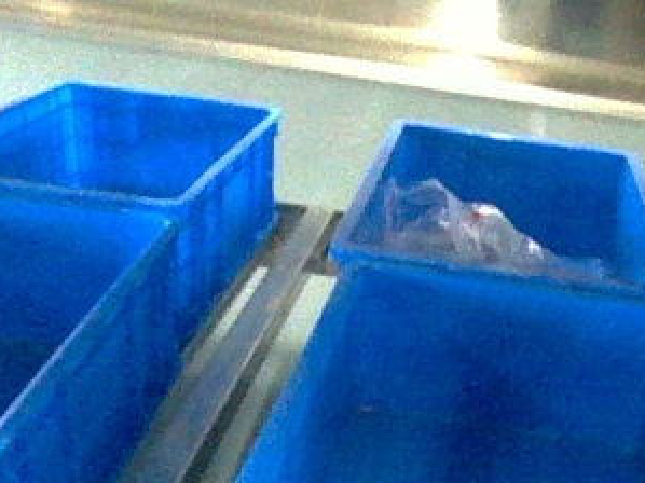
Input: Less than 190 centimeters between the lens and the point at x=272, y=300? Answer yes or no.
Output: yes
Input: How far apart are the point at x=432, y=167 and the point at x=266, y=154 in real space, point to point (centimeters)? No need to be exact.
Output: 23 centimeters
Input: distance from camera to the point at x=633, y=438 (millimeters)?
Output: 795 millimeters
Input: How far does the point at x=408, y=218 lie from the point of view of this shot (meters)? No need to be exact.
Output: 1.05 meters
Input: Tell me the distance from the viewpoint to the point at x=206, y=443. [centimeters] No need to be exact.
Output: 80 centimeters
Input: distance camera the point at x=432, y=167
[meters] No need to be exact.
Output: 1.25 meters
